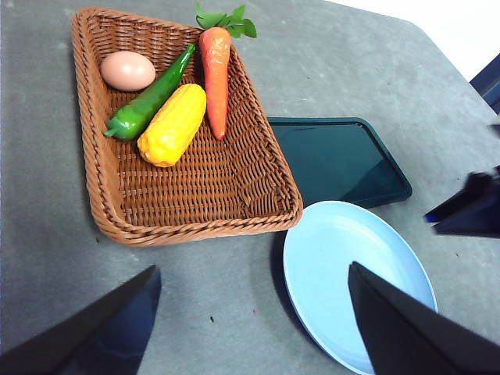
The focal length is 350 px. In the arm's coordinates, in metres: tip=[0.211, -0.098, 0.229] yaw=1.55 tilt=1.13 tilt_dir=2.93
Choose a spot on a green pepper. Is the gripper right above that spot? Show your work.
Green pepper: pixel (149, 101)
Where the gripper would land: below the image
Error right in the image ≈ -0.066 m
Error up in the image ≈ 0.271 m
Image right, in the arm's axes = (cos(yaw), sin(yaw)) = (cos(1.55), sin(1.55)) = (0.021, 1.000)
Image up, in the arm's axes = (-sin(yaw), cos(yaw)) = (-1.000, 0.021)
Move = error right × image right + error up × image up = -0.066 × (0.021, 1.000) + 0.271 × (-1.000, 0.021) = (-0.272, -0.060) m
New position = tip + move = (0.211, -0.098) + (-0.272, -0.060) = (-0.061, -0.158) m
Distance to move = √((-0.272)² + (-0.060)²) = 0.279 m
Lined up (within 0.02 m)? 0.279 ≥ 0.02, so no
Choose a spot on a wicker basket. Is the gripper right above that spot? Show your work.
Wicker basket: pixel (235, 199)
Where the gripper would land: below the image
Error right in the image ≈ 0.052 m
Error up in the image ≈ 0.200 m
Image right, in the arm's axes = (cos(yaw), sin(yaw)) = (cos(1.55), sin(1.55)) = (0.021, 1.000)
Image up, in the arm's axes = (-sin(yaw), cos(yaw)) = (-1.000, 0.021)
Move = error right × image right + error up × image up = 0.052 × (0.021, 1.000) + 0.200 × (-1.000, 0.021) = (-0.199, 0.056) m
New position = tip + move = (0.211, -0.098) + (-0.199, 0.056) = (0.012, -0.042) m
Distance to move = √((-0.199)² + 0.056²) = 0.207 m
Lined up (within 0.02 m)? 0.207 ≥ 0.02, so no
